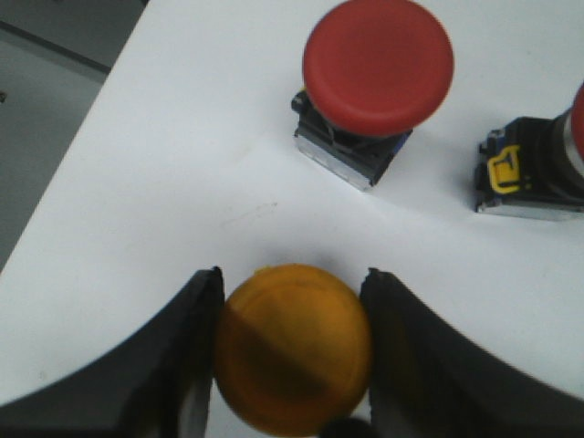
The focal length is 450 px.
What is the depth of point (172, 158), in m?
0.188
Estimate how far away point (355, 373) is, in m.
0.101
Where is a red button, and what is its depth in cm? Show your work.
Location: (378, 67)
Edge pixels: (303, 68), (453, 68)
Size in the image = 453 − 303 = 150 px
Actual size ≈ 3.8 cm
Distance from the camera = focal length × actual size / size in the image = 450 × 3.8 / 150 = 11.4 cm
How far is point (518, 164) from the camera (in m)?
0.149
